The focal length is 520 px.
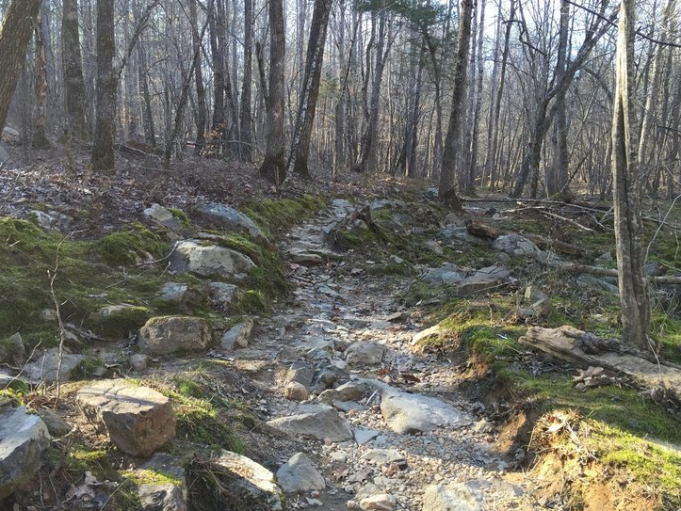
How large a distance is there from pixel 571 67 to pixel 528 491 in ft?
42.6

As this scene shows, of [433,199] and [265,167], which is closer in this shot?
[265,167]

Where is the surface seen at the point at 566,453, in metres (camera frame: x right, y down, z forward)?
(1.47, 1.29, 3.36)

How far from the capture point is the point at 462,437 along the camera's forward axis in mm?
4005

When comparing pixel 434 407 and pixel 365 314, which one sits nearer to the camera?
pixel 434 407

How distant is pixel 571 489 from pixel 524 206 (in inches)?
466

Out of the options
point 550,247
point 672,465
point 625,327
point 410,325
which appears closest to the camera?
point 672,465

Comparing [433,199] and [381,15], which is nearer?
[433,199]

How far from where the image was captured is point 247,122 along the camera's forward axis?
19.9 meters

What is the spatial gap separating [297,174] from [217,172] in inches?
142

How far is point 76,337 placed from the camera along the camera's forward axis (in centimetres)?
453

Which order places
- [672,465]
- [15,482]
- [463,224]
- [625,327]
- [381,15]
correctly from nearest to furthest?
1. [15,482]
2. [672,465]
3. [625,327]
4. [463,224]
5. [381,15]

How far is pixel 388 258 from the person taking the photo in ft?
29.7

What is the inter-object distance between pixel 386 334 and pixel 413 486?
9.00ft

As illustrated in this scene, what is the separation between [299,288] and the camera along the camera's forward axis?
25.0 ft

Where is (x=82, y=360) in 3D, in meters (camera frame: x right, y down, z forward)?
(-2.04, 0.84, 4.06)

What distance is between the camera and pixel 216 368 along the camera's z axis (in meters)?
4.52

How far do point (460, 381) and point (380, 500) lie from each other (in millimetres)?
1871

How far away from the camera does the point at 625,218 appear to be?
4.21 m

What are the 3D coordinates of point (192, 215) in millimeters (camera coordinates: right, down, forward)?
(-2337, -638, 8153)

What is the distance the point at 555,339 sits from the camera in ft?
14.9

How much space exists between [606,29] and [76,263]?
43.3ft

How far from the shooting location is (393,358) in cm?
548
